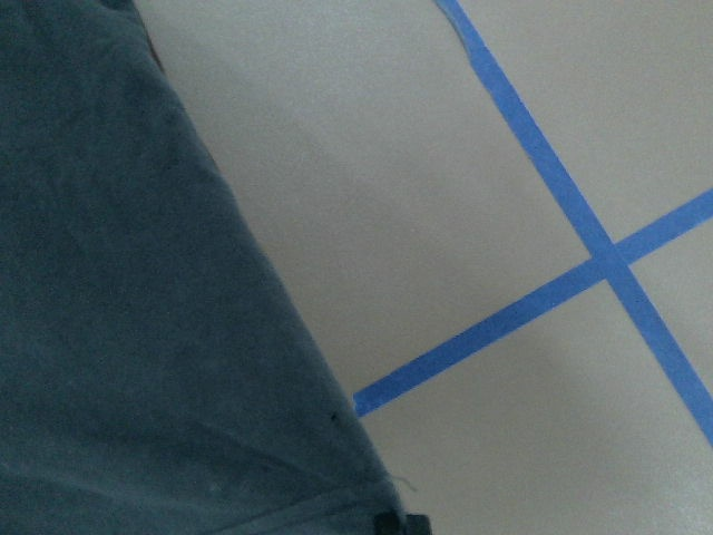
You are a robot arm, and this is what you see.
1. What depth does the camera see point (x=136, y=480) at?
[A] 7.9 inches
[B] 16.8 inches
[A] 7.9 inches
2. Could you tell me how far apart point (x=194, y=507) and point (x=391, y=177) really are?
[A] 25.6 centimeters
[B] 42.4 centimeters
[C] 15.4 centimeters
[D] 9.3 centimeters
[C] 15.4 centimeters
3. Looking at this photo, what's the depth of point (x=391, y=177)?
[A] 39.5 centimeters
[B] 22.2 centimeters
[B] 22.2 centimeters
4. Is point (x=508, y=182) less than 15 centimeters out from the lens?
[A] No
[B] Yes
[A] No
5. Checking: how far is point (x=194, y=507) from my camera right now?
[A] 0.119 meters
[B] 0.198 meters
[B] 0.198 meters
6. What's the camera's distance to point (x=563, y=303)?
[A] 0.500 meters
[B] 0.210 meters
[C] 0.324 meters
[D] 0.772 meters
[B] 0.210 meters
